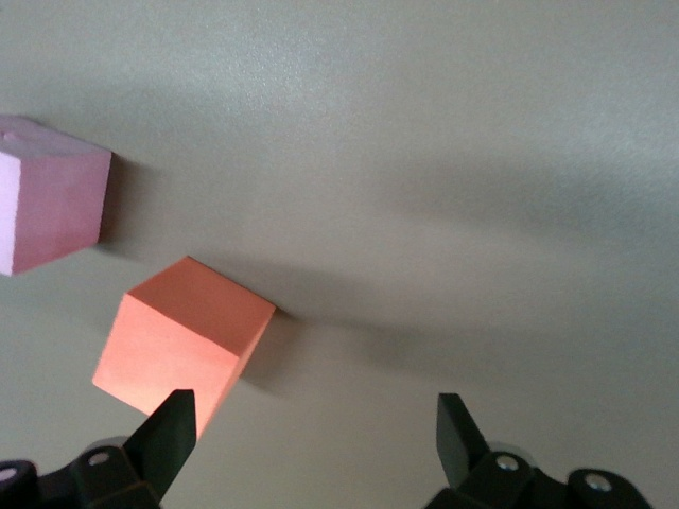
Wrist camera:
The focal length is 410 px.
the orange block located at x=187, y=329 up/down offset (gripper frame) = up by 1.1 inches
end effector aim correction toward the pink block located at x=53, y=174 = left by 5.1 inches and up by 3.9 inches
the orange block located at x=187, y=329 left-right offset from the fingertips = left by 2.4 inches
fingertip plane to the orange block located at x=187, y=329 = 1.1 inches
